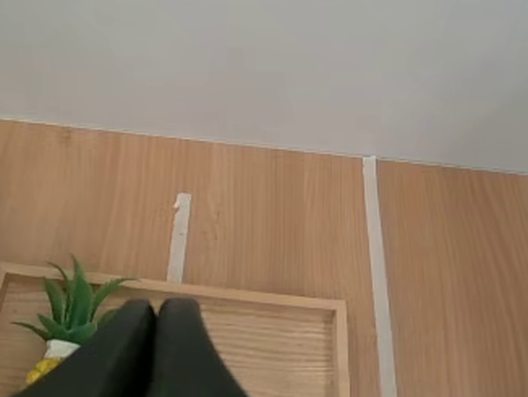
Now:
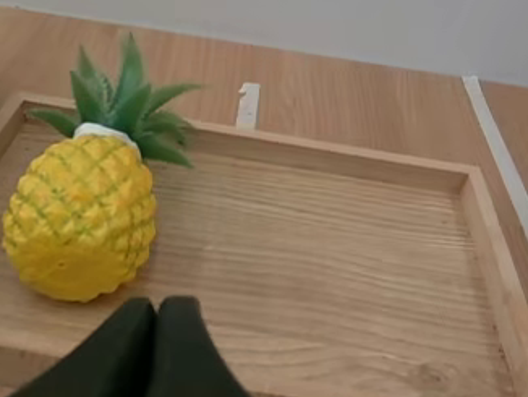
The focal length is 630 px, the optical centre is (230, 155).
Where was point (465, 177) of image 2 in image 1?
[334, 312]
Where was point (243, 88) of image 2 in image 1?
[177, 201]
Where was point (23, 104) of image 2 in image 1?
[6, 276]
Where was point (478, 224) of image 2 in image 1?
[335, 357]
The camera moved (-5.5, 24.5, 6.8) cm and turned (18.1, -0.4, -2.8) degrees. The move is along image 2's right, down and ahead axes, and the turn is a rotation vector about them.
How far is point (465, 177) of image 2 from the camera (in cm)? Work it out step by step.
Match in image 1: (334, 312)
Lens distortion: small
Without the rotation = (334, 312) rotated by (-18.1, 0.4, 2.8) degrees = (340, 557)
Disparity in y = 557 - 177 = 380 px
Pixels from centre = 557 - 155 = 402 px
Depth = (focal length * move down - pixels from centre * move ahead) / disparity = (630 * 24.5 - 402 * 6.8) / 380 = (15435 - 2733.6) / 380 = 12701.4 / 380 = 33.4 cm
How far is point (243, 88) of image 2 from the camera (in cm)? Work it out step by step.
Match in image 1: (177, 201)
Lens distortion: small
Without the rotation = (177, 201) rotated by (-18.1, 0.4, 2.8) degrees = (170, 410)
Disparity in y = 410 - 88 = 322 px
Pixels from centre = 410 - 155 = 255 px
Depth = (focal length * move down - pixels from centre * move ahead) / disparity = (630 * 24.5 - 255 * 6.8) / 322 = (15435 - 1734) / 322 = 13701 / 322 = 42.5 cm
